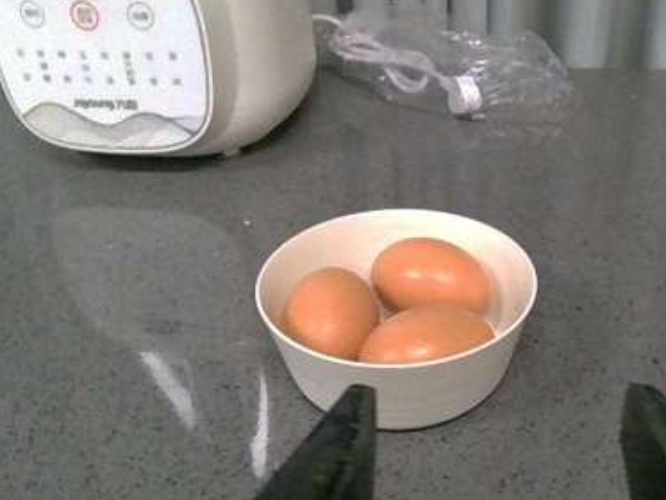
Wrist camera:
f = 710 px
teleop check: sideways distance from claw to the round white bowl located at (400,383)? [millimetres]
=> left 18 millimetres
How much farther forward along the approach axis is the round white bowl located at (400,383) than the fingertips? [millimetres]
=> 123 millimetres
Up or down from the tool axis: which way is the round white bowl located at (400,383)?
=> down
